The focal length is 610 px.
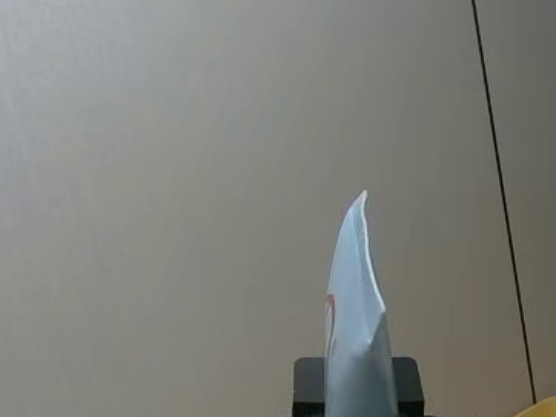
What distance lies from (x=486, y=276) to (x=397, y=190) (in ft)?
0.436

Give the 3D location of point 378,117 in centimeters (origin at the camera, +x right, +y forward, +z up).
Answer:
(8.2, 49.4, 7.4)

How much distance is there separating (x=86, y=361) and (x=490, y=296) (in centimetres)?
36.3

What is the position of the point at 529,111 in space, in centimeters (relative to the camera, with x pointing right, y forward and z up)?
(24.6, 58.1, 9.6)

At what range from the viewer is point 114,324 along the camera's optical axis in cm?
39.0

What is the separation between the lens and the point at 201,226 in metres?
0.420

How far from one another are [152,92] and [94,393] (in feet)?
0.642

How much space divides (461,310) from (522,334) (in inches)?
3.57

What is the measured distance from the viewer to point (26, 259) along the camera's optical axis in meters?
0.368

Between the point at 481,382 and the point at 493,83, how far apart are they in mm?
281

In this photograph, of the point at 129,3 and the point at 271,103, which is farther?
the point at 271,103

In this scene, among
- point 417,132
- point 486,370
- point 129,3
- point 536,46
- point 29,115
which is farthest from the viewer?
point 536,46

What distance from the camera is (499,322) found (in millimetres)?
556

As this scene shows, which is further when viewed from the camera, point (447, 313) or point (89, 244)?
point (447, 313)

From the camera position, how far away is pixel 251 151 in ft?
1.441

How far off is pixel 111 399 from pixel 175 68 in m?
0.220

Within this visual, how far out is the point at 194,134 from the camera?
0.420 m

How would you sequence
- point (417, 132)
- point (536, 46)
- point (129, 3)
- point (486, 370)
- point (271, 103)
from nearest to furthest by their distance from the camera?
point (129, 3), point (271, 103), point (417, 132), point (486, 370), point (536, 46)

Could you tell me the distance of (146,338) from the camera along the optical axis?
0.400m

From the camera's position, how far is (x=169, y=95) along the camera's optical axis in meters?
0.413

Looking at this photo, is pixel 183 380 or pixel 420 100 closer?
pixel 183 380

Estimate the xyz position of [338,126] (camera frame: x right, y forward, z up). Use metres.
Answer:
(0.048, 0.476, 0.063)

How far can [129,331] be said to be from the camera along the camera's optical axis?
15.53 inches
